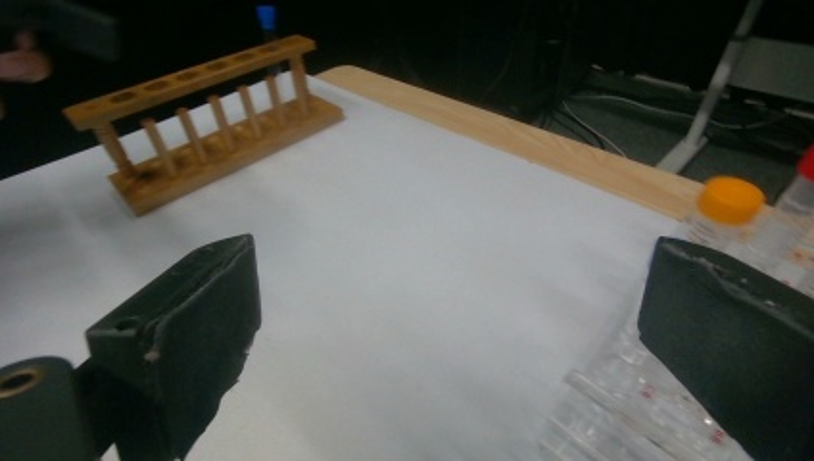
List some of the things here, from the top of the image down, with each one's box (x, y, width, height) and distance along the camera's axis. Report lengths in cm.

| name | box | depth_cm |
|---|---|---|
| wooden test tube rack | [63, 36, 281, 179] | 38.9 |
| clear bottle with red cap | [739, 144, 75, 131] | 20.2 |
| clear bottle with orange cap | [683, 177, 83, 75] | 16.8 |

